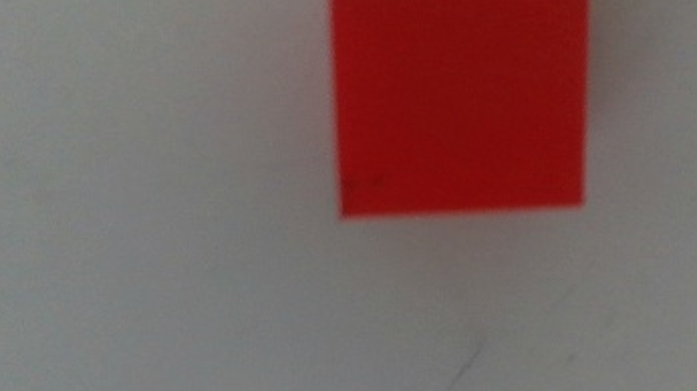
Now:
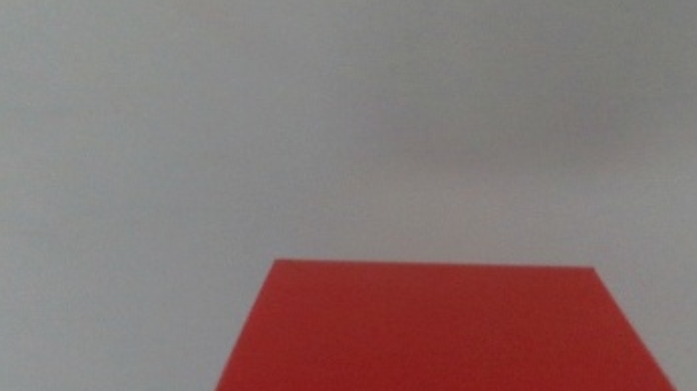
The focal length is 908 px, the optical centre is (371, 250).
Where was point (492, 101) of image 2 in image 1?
out of view
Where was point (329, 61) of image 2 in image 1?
out of view
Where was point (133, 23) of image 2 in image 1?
out of view
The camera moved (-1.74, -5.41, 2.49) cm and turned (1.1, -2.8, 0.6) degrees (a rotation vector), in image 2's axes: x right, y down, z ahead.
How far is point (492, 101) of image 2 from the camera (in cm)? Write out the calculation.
In image 1: out of view, so can't triangulate
Estimated depth ≈ 18.8 cm
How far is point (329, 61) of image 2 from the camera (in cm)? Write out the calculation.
In image 1: out of view, so can't triangulate
Estimated depth ≈ 18.7 cm
